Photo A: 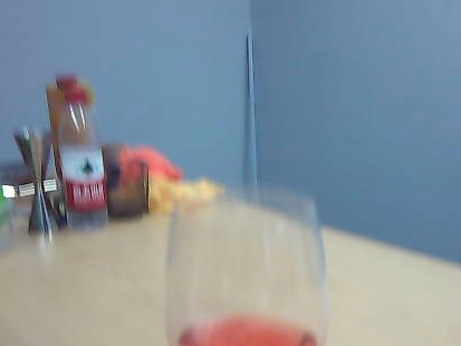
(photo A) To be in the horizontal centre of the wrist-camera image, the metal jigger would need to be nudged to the right.
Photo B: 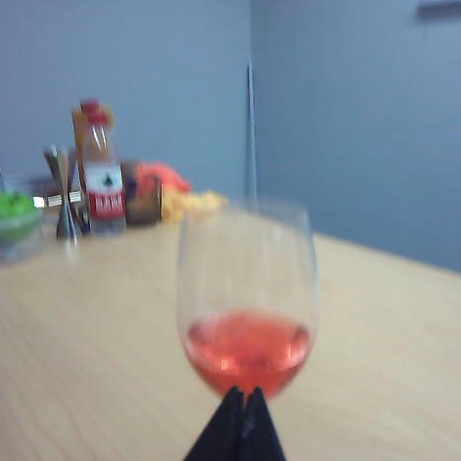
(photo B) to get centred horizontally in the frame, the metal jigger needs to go right.
